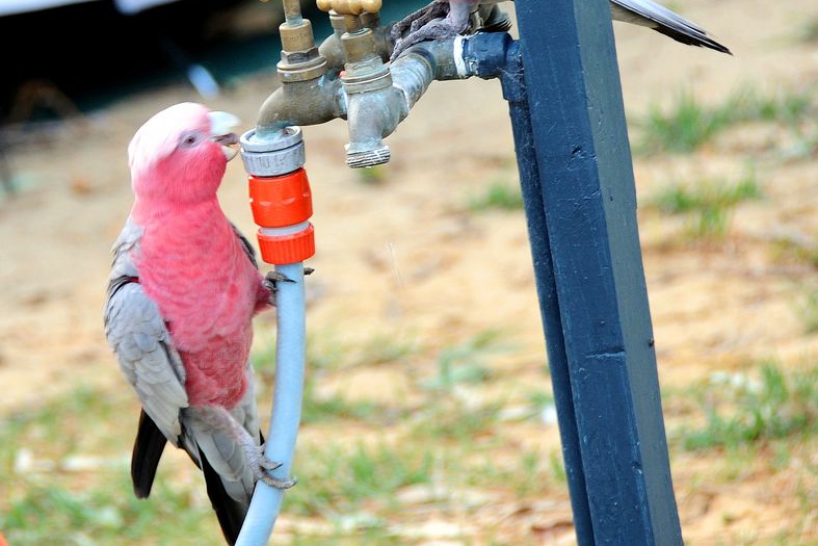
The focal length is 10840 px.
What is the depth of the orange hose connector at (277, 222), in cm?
618.2
